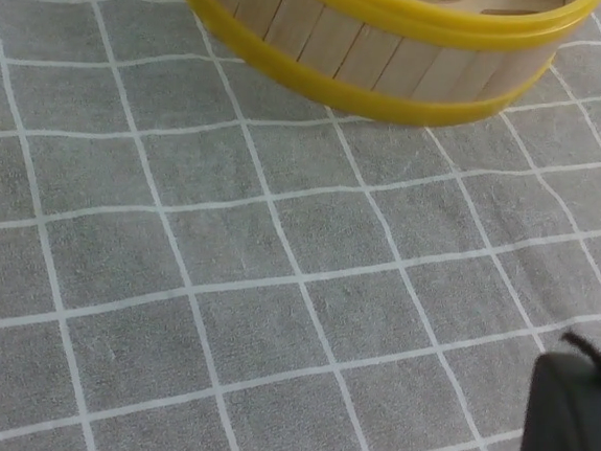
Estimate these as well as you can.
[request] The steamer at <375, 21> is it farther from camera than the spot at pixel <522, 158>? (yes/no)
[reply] no
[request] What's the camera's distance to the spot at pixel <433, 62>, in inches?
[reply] Estimated at 16.7 in.
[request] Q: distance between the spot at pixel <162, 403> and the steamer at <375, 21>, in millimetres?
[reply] Estimated: 185 mm.
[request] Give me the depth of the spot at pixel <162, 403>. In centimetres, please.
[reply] Roughly 33.4 cm.
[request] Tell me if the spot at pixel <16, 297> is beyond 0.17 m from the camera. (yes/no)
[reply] yes
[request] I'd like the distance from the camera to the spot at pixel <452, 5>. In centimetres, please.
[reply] About 46.3 cm from the camera.
